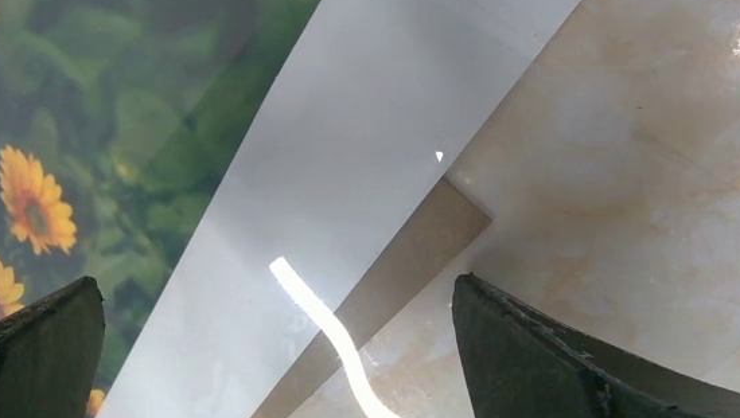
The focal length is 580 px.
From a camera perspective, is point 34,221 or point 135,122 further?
point 34,221

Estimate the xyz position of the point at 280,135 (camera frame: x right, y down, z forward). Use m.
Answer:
(-0.026, -0.021, 0.165)

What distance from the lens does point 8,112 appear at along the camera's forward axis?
0.205 meters

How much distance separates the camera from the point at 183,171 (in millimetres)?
182

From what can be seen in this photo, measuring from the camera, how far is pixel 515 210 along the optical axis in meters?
0.148

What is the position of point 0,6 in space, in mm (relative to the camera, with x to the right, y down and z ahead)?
(-132, -73, 192)

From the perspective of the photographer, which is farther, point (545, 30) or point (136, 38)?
point (136, 38)

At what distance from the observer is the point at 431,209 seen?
6.12 inches

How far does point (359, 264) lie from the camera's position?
16.8cm

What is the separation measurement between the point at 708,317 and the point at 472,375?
2.10 inches

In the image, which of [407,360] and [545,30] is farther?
[407,360]

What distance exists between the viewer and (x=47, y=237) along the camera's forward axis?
0.216m

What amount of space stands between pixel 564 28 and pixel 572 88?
13 millimetres

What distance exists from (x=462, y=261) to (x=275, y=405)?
3.42 inches

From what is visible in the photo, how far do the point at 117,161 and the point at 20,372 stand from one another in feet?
0.365

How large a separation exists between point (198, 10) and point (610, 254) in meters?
0.127

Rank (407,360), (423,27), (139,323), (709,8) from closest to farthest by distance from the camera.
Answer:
(709,8), (423,27), (407,360), (139,323)

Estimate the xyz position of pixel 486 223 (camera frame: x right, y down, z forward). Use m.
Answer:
(0.029, 0.004, 0.151)

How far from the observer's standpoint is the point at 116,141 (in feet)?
0.619

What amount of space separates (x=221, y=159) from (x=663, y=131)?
0.381ft

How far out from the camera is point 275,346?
0.188 metres

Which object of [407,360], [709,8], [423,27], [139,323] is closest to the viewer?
[709,8]

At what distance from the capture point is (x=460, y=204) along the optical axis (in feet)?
0.499
